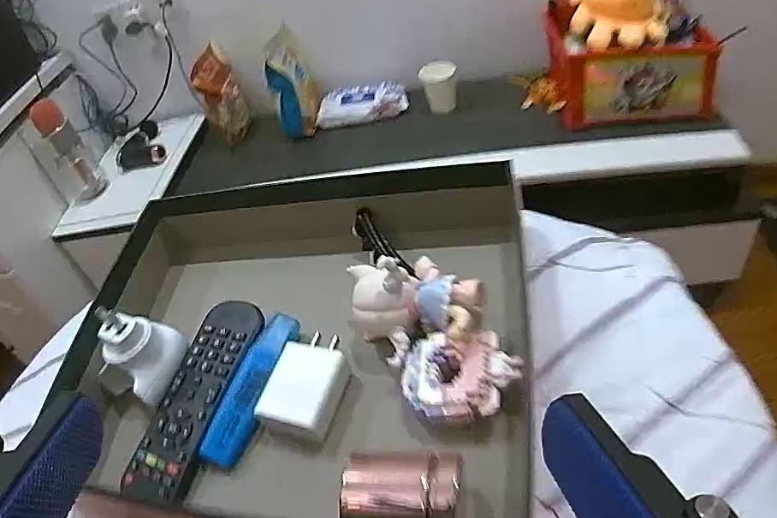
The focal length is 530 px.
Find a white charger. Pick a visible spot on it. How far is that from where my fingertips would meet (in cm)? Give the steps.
Where the fingertips would meet: pixel (323, 394), depth ~ 12.9 cm
White charger: pixel (305, 390), depth ~ 28.3 cm
Forward = object depth - fingertip depth = 28.3 - 12.9 = 15.4 cm
Right of the fingertips ~ -0.8 cm
Down from the fingertips ~ 4.1 cm
Distance = sqrt(forward**2 + right**2 + down**2) = sqrt(15.4**2 + (-0.8)**2 + 4.1**2) = 16.0 cm
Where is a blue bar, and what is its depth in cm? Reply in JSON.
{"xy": [248, 390], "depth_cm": 30.2}
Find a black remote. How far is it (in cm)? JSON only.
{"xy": [192, 399], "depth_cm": 30.9}
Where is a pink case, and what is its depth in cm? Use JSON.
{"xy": [402, 491], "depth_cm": 20.6}
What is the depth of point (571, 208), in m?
0.865
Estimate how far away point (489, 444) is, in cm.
25.2
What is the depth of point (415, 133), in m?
1.014
